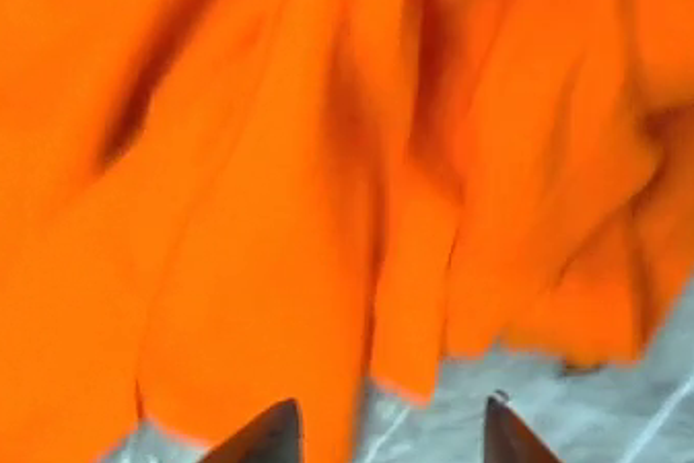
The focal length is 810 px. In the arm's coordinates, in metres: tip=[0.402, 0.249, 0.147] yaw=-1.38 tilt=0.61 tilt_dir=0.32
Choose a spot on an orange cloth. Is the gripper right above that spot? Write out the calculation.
Orange cloth: pixel (180, 130)
Spot straight below the gripper: (431, 298)
Offset right in the image: about -0.077 m
Offset up in the image: about 0.049 m
Image right, in the arm's axes = (cos(yaw), sin(yaw)) = (cos(-1.38), sin(-1.38)) = (0.190, -0.982)
Image up, in the arm's axes = (-sin(yaw), cos(yaw)) = (0.982, 0.190)
Move = offset right * image right + offset up * image up = -0.077 * (0.190, -0.982) + 0.049 * (0.982, 0.190) = (0.033, 0.085) m
New position = tip + move = (0.402, 0.249) + (0.033, 0.085) = (0.435, 0.334) m
Distance to move = sqrt(0.033^2 + 0.085^2) = 0.091 m
Lined up (within 0.02 m)? 0.091 >= 0.02, so no
